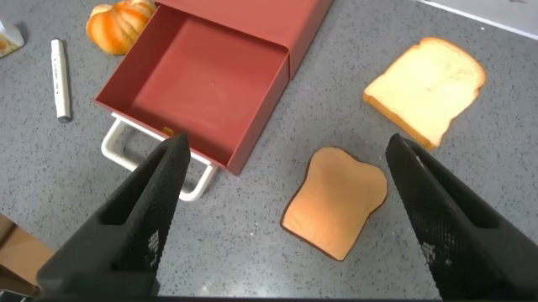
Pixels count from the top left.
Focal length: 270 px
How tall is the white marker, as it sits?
1.5 cm

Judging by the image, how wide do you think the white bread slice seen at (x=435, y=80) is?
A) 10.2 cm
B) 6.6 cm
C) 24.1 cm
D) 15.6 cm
A

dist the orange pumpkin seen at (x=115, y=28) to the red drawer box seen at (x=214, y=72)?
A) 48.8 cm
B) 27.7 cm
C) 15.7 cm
C

